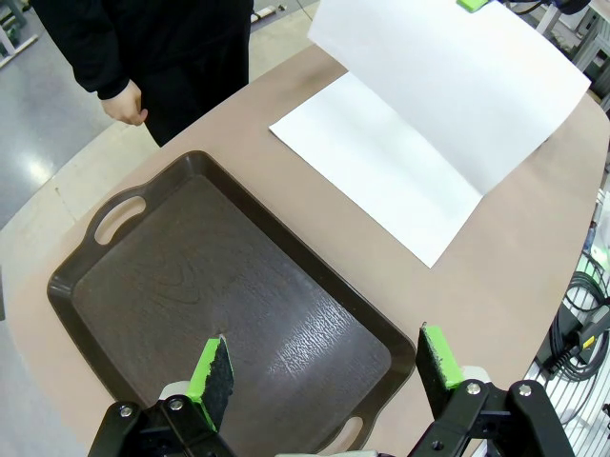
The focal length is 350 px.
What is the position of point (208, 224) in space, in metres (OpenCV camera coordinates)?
(-0.121, -0.010, 0.422)

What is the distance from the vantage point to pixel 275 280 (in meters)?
0.40

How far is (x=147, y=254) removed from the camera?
0.40 metres

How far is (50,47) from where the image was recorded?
172.2 cm

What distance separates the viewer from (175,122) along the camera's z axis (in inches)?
27.23

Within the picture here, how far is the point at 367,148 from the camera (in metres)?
0.49

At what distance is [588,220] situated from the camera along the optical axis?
48.0cm

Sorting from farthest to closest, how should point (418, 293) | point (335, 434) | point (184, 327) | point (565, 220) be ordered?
point (565, 220) → point (418, 293) → point (184, 327) → point (335, 434)

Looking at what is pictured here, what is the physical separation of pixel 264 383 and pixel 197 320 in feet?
0.34

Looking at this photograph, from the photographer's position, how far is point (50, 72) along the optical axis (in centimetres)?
162.6

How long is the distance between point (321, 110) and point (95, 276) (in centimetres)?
40.0

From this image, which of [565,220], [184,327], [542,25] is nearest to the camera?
[184,327]

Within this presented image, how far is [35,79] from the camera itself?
1605 mm

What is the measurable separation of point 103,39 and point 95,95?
58.56 inches

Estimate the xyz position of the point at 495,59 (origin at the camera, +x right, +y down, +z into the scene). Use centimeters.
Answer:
(19.0, -17.2, 27.7)

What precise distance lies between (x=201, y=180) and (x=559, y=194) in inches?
23.31

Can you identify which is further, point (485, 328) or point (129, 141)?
point (129, 141)

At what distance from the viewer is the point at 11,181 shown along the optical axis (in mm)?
1343

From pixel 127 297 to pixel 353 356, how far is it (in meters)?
0.28

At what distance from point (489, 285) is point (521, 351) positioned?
109mm

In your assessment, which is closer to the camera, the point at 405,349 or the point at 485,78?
the point at 485,78

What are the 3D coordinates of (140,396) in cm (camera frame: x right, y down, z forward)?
(-19.1, 19.2, 33.9)

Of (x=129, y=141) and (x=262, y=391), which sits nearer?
(x=262, y=391)
